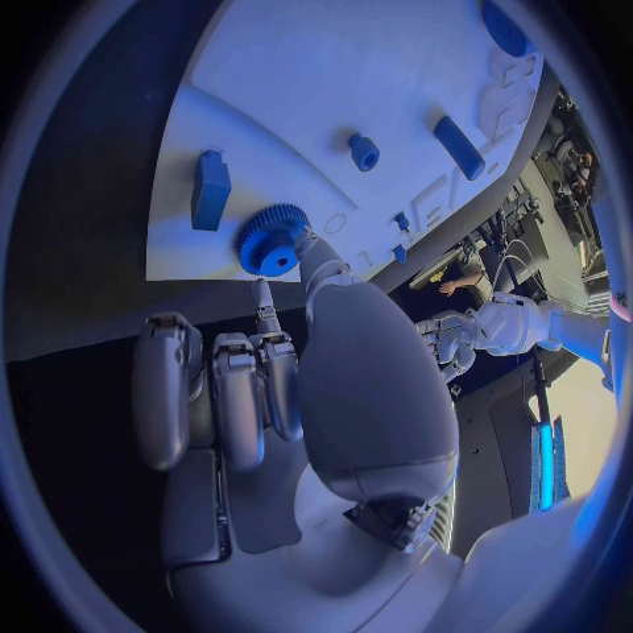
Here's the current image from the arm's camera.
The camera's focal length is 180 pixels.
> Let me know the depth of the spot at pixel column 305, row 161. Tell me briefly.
That's 9.1 centimetres.
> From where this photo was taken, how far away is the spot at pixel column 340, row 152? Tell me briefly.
Approximately 8.1 centimetres.
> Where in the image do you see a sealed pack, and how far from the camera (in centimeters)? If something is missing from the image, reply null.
null
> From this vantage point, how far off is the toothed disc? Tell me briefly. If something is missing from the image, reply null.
11.9 centimetres, roughly.
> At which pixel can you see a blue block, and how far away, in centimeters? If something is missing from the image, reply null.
column 209, row 189, 5.6 centimetres
